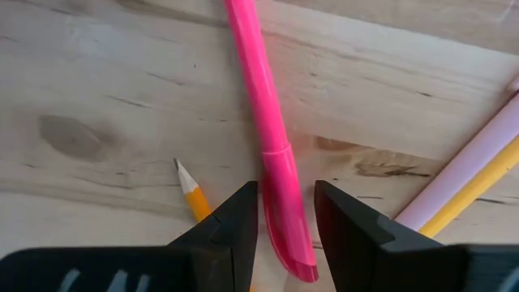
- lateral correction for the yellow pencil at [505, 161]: right
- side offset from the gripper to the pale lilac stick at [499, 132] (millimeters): right by 81
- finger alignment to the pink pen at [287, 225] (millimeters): left by 1, down by 14
